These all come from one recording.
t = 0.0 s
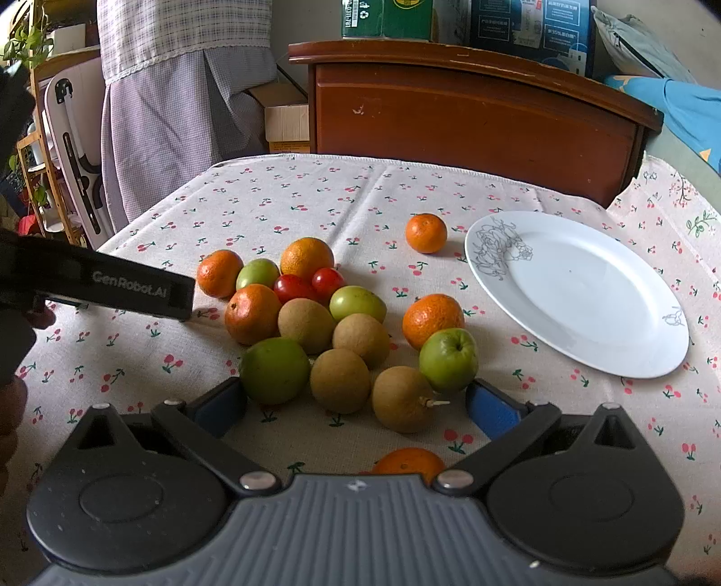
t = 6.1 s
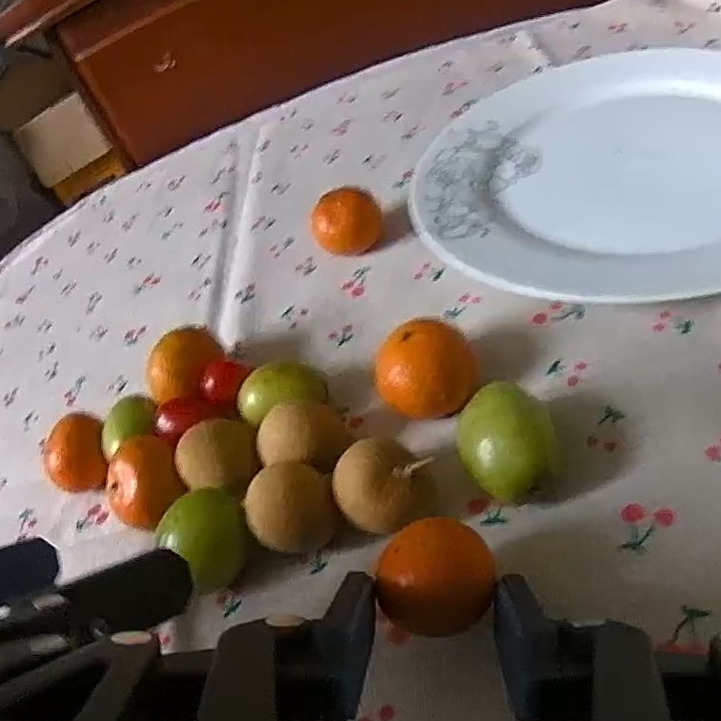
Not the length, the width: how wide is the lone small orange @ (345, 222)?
3.3 cm

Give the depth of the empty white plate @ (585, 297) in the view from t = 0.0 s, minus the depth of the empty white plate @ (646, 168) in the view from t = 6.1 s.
-6.8 cm

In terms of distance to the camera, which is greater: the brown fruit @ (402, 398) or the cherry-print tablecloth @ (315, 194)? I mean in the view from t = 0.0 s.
the cherry-print tablecloth

